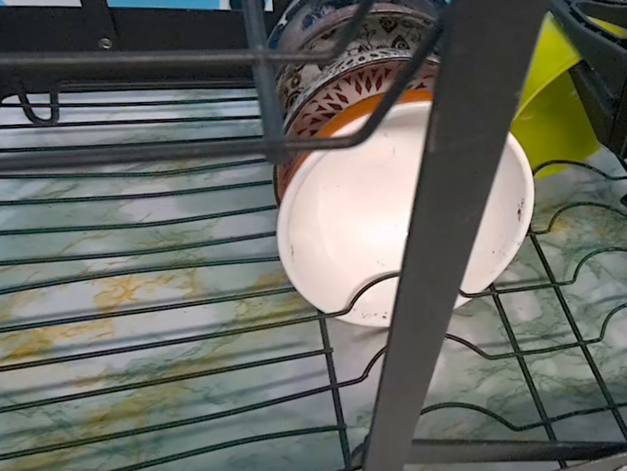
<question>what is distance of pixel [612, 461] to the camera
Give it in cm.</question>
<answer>18 cm</answer>
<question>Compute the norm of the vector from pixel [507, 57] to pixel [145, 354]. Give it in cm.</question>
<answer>26 cm</answer>
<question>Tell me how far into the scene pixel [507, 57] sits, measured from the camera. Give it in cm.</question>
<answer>7 cm</answer>
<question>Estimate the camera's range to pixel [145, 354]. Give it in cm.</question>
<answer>30 cm</answer>
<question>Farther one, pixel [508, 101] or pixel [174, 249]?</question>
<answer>pixel [174, 249]</answer>
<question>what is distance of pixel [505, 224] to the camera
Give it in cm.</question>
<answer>27 cm</answer>
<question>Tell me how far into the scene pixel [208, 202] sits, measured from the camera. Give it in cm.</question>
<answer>36 cm</answer>
